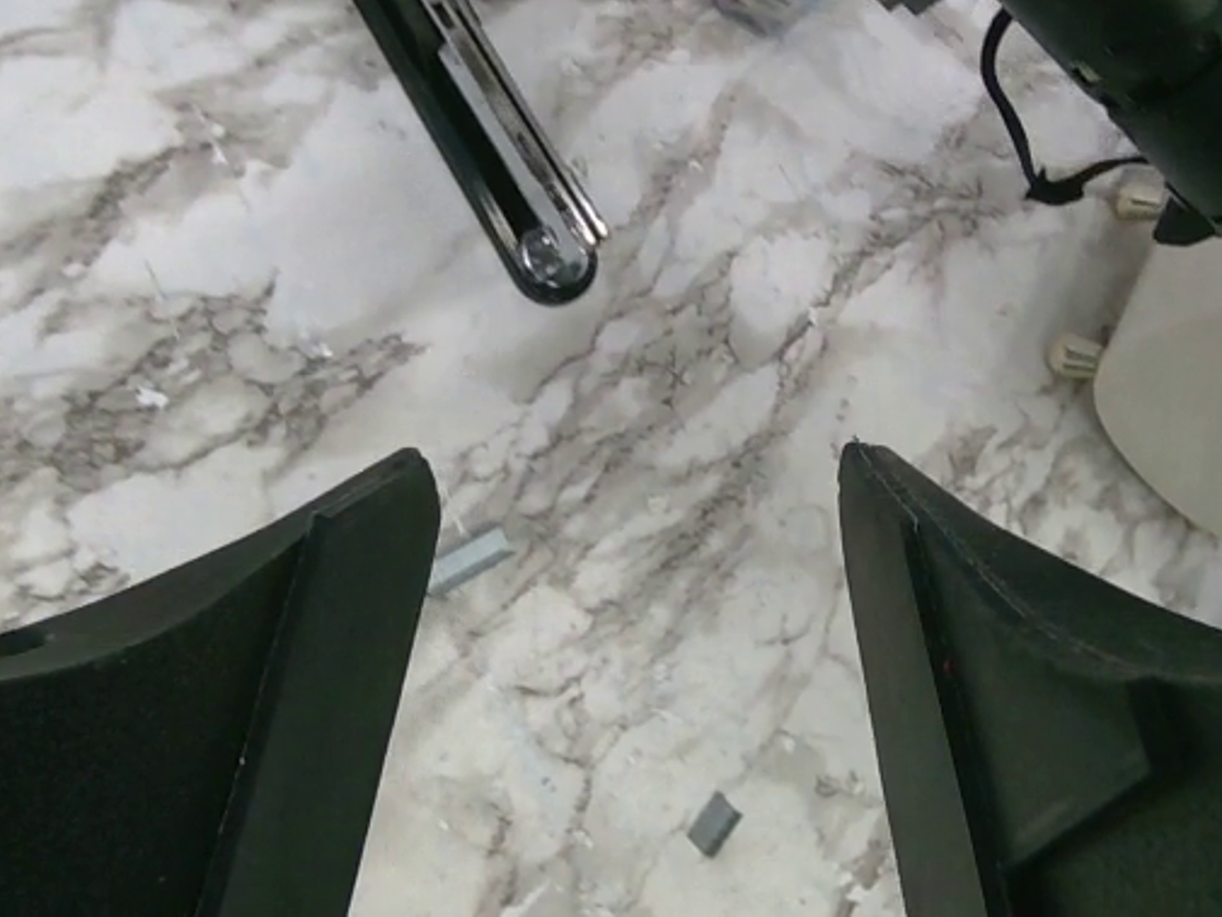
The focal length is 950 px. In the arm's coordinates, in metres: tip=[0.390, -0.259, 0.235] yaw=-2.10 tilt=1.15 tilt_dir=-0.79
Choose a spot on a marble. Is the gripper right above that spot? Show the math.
Marble: at (202, 281)
Where the gripper would land: (345, 512)
Offset right in the picture ≈ -0.053 m
Offset up in the picture ≈ 0.077 m
Picture right, in the arm's axes = (cos(yaw), sin(yaw)) = (cos(-2.10), sin(-2.10)) = (-0.505, -0.863)
Picture up, in the arm's axes = (-sin(yaw), cos(yaw)) = (0.863, -0.505)
Move = offset right × picture right + offset up × picture up = -0.053 × (-0.505, -0.863) + 0.077 × (0.863, -0.505) = (0.093, 0.007) m
Goal = tip + move = (0.390, -0.259) + (0.093, 0.007) = (0.483, -0.252) m
Length of the move = √(0.093² + 0.007²) = 0.093 m
Lined up (within 0.02 m)? 0.093 ≥ 0.02, so no
